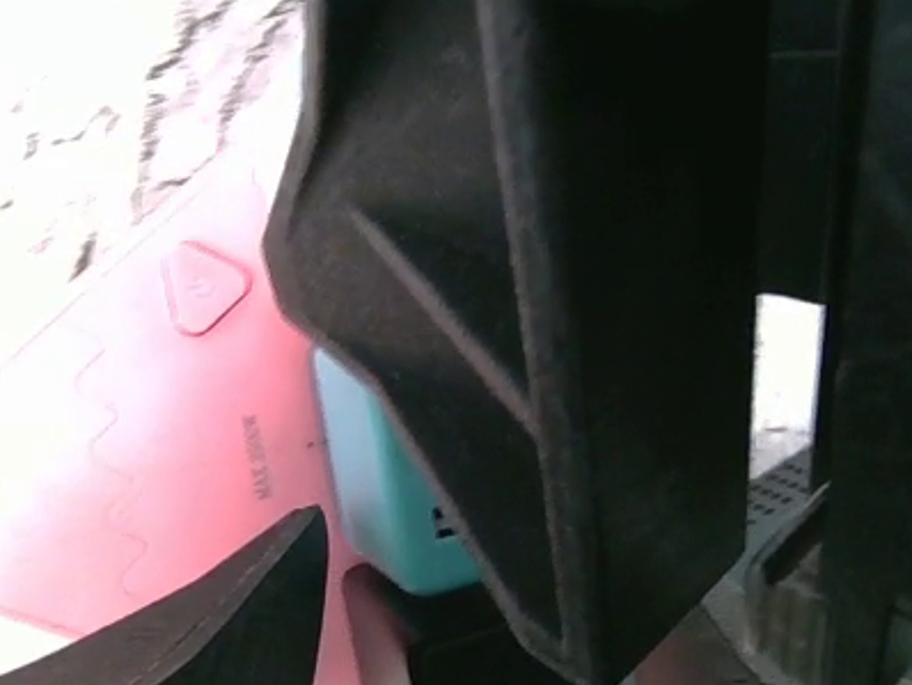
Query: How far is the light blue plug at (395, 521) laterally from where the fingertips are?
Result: left: 1.1 cm
